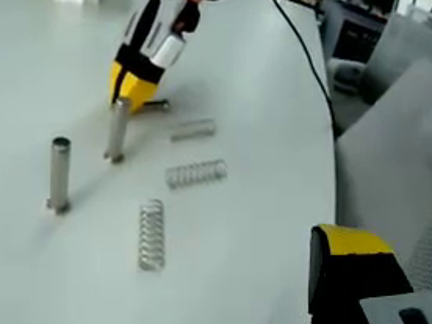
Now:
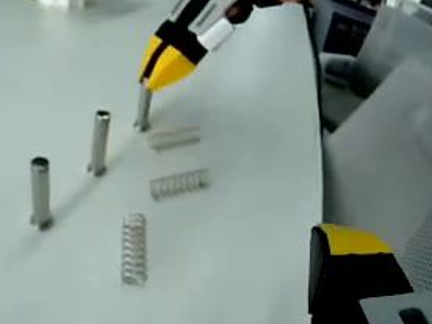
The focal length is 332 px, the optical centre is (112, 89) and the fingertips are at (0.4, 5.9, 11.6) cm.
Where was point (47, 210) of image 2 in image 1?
[65, 194]
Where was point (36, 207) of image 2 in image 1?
[54, 190]
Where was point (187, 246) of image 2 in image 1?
[203, 234]
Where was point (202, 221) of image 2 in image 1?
[218, 210]
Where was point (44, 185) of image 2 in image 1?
[64, 167]
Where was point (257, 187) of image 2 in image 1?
[271, 179]
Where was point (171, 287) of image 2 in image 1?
[185, 274]
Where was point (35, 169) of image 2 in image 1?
[55, 149]
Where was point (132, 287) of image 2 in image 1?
[148, 273]
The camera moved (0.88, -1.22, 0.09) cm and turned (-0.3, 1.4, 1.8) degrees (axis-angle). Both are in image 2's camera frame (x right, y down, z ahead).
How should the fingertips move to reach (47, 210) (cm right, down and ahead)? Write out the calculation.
In image 1: (65, 194)
Lens distortion: too large to triangulate
Depth by eye ≈ 21.1 cm
Right of the camera ≈ -4.4 cm
Down from the camera ≈ 8.2 cm
Offset = (right, down, depth) − fingertips = (-4.4, 8.2, 21.1) − (0.4, 5.9, 11.6) = (-4.8, 2.3, 9.5) cm
Would closing now pinch that exact spot? no
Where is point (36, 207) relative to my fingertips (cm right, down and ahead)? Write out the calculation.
In image 1: (54, 190)
Lens distortion: too large to triangulate
Depth by eye ≈ 20.7 cm
Right of the camera ≈ -5.1 cm
Down from the camera ≈ 7.9 cm
Offset = (right, down, depth) − fingertips = (-5.1, 7.9, 20.7) − (0.4, 5.9, 11.6) = (-5.5, 2.0, 9.1) cm
Would closing now pinch that exact spot? no
